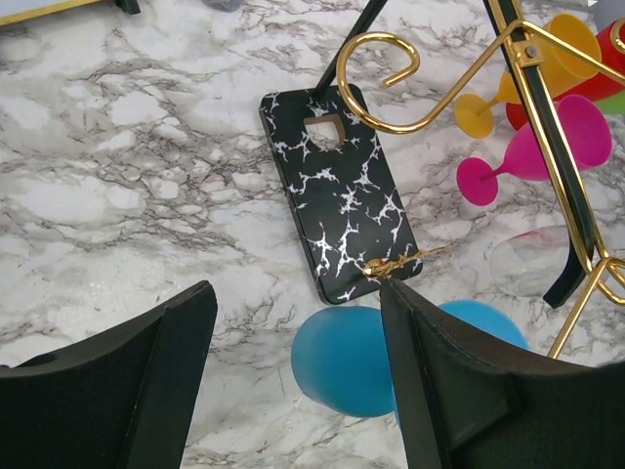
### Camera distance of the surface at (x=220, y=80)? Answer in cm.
46.0 cm.

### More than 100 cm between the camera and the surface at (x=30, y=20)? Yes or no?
No.

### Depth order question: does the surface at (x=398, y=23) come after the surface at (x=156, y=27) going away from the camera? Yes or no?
Yes.

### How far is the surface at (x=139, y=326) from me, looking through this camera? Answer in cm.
9.6 cm.

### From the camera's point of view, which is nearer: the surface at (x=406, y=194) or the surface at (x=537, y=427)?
The surface at (x=537, y=427).

